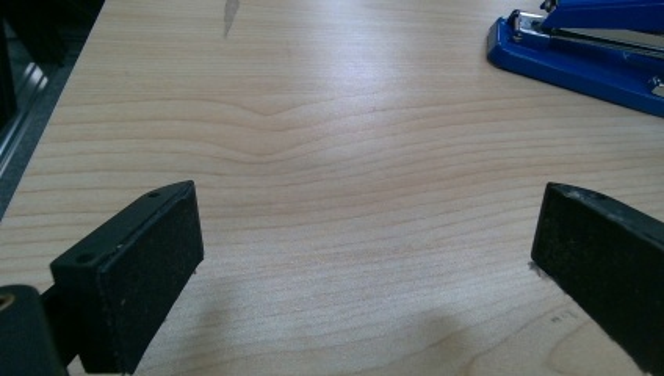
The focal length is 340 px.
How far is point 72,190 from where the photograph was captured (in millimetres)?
122

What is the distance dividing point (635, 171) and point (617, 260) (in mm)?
129

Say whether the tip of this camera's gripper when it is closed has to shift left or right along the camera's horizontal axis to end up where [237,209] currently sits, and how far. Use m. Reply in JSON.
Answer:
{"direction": "left", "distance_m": 0.045}

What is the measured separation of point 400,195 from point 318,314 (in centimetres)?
5.7

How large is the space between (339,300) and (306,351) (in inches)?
0.72

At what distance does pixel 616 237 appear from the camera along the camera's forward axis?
0.066 m

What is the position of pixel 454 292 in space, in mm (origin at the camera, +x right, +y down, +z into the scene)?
(42, 35, 114)

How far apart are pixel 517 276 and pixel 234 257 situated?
3.91 inches

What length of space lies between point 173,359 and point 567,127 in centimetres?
20.1

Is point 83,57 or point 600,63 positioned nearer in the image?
point 83,57

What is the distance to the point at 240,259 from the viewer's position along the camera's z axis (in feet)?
0.372

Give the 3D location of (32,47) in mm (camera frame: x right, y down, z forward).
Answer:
(-947, -443, 1070)

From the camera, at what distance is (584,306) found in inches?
2.95

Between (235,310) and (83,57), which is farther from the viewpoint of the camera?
(83,57)

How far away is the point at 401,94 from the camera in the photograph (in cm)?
17.6

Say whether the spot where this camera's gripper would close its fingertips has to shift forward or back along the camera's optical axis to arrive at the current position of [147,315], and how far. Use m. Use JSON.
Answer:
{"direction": "back", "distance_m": 0.047}

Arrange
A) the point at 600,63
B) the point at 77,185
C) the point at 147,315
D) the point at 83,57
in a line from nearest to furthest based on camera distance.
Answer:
the point at 147,315, the point at 77,185, the point at 83,57, the point at 600,63

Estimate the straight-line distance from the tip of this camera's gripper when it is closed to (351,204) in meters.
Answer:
0.019

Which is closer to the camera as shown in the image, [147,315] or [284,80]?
[147,315]

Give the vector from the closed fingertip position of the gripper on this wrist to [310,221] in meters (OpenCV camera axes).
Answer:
(-0.018, 0.006, 0.012)

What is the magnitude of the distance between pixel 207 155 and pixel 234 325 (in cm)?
6.9

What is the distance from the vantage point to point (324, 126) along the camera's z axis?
0.512 ft

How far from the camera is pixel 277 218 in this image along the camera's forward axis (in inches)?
4.89

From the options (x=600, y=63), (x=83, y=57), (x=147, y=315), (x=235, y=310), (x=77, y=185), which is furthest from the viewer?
(x=600, y=63)

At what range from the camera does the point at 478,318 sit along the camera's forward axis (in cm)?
10.9

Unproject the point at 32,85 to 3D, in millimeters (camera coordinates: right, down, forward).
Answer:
(-915, -313, 1032)

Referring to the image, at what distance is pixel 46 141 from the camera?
134 mm
